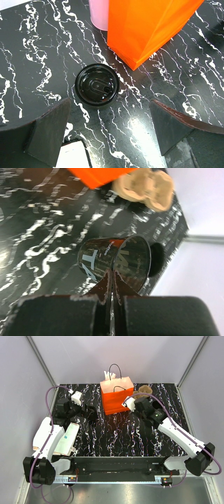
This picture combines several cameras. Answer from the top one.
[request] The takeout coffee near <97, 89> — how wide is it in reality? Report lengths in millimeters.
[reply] 89 millimeters.
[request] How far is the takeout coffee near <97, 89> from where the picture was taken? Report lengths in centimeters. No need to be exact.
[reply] 29 centimeters.
